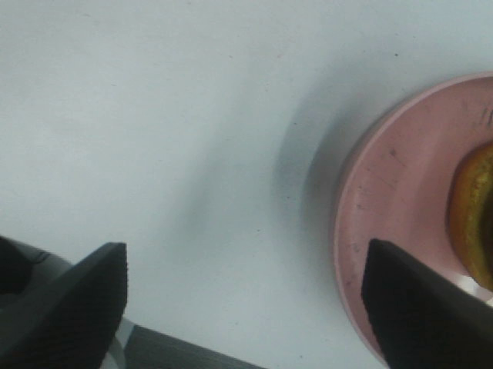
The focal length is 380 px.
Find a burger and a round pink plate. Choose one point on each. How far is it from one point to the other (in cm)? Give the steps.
Burger: at (473, 223), depth ≈ 24.1 cm
Round pink plate: at (385, 223), depth ≈ 26.1 cm
Difference in the image plane ≈ 4.7 cm
Depth difference = 26.1 - 24.1 = 2.0 cm
Distance = sqrt(difference in the image plane^2 + depth difference^2) = sqrt(4.7^2 + 2.0^2) = 5.1 cm
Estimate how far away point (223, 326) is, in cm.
25.3
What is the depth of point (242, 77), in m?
0.24
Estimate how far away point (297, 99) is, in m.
0.25
